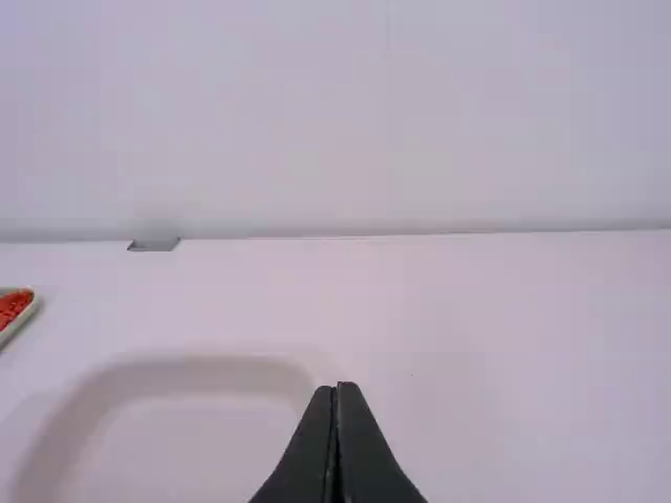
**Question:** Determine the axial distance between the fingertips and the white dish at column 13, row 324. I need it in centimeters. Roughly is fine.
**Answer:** 26cm.

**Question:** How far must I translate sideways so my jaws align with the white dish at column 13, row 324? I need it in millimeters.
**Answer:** 325mm left.

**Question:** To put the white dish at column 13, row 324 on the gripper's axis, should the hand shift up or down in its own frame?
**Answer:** Down.

